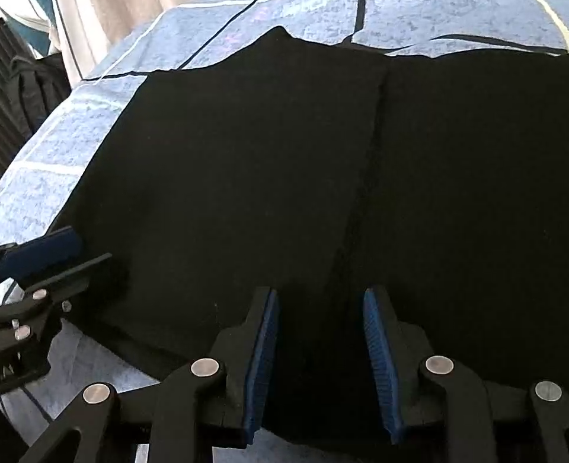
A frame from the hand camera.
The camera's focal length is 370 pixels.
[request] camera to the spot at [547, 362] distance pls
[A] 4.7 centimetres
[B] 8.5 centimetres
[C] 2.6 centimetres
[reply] B
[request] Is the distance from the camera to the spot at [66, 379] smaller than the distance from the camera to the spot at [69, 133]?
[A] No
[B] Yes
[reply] B
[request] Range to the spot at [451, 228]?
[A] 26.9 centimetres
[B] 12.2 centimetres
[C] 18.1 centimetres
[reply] B
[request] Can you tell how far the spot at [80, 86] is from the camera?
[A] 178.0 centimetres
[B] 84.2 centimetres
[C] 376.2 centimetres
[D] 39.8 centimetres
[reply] D
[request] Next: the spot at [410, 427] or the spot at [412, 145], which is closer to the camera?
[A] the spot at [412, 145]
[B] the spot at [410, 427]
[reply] B
